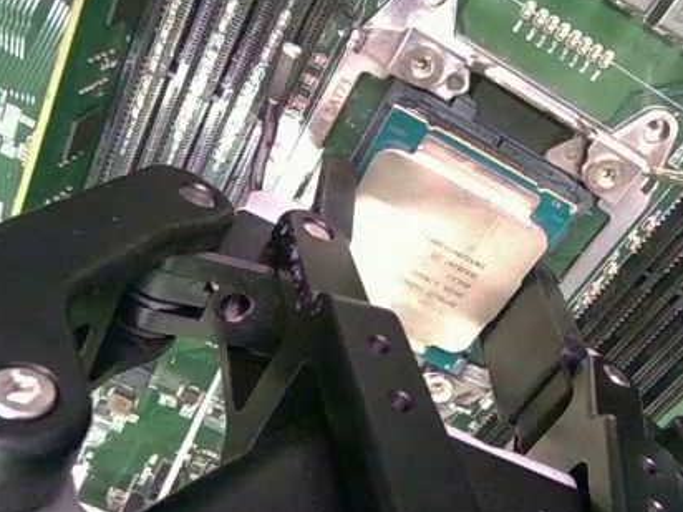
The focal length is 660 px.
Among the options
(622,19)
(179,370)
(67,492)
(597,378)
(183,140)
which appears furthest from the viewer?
(179,370)

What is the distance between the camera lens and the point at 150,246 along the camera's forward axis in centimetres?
9.3

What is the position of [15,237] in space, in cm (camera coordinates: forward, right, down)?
(8.1, -3.9, -0.2)

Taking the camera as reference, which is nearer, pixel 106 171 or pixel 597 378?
pixel 597 378

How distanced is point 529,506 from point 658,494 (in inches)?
0.78

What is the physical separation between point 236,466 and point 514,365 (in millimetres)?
80

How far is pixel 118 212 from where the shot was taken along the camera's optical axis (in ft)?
0.31

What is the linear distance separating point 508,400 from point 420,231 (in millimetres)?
40

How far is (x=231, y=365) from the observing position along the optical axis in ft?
0.36

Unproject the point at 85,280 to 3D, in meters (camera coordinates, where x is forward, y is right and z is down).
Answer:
(0.081, -0.031, 0.003)

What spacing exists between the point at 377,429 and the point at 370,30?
0.09m

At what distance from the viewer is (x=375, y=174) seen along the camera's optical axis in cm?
13.9

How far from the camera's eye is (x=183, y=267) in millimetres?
102

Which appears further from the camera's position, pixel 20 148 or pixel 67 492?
pixel 20 148

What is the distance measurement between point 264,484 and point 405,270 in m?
0.08

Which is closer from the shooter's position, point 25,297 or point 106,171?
point 25,297

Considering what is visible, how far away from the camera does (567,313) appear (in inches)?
5.22

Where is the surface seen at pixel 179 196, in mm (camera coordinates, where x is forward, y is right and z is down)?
(105, -25, -9)

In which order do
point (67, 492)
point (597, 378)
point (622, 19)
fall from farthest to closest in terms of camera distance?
point (622, 19) > point (597, 378) > point (67, 492)

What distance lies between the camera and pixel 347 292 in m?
0.10

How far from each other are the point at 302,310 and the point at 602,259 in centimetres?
9.1

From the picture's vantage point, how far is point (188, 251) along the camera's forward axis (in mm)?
102

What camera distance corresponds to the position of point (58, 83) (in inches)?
4.58
